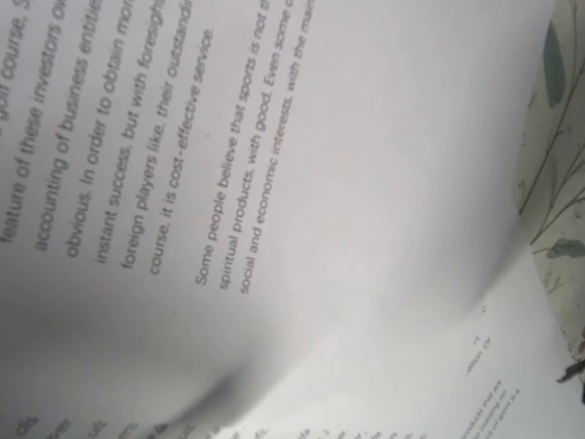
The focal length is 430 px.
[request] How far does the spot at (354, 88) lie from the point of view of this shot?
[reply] 12.9 centimeters
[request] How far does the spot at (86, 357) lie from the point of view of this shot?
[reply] 8.7 centimeters
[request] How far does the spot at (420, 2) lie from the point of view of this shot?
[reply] 14.2 centimeters
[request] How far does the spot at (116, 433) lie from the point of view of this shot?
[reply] 9.2 centimeters
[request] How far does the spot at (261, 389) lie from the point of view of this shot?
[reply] 11.6 centimeters
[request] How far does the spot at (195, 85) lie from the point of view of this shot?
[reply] 10.0 centimeters
